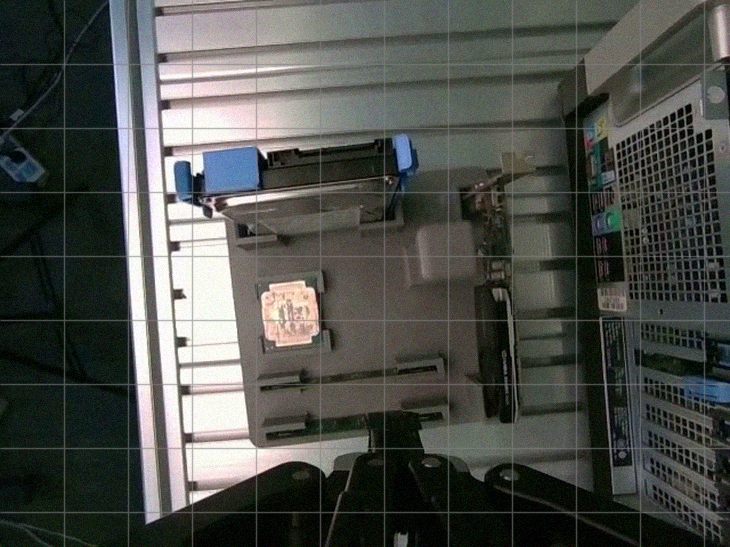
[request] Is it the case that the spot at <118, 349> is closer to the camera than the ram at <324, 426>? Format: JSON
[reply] {"result": false}
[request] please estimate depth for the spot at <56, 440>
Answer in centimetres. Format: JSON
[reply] {"result_cm": 120.0}
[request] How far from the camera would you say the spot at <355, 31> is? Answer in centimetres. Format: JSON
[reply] {"result_cm": 37.5}
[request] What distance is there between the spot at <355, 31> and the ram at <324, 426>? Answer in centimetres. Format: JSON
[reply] {"result_cm": 32.6}
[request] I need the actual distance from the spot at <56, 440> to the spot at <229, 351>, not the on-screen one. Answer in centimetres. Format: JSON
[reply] {"result_cm": 116.3}
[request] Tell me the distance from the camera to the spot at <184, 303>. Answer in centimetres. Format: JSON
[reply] {"result_cm": 37.0}
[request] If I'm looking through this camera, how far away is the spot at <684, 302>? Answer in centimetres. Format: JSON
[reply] {"result_cm": 25.8}
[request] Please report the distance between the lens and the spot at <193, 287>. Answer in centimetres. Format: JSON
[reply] {"result_cm": 37.0}
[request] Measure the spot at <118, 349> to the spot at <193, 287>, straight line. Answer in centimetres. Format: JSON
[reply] {"result_cm": 98.5}
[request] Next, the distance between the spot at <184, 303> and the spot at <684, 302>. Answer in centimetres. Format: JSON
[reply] {"result_cm": 35.3}
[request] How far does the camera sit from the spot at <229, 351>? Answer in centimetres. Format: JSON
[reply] {"result_cm": 36.9}
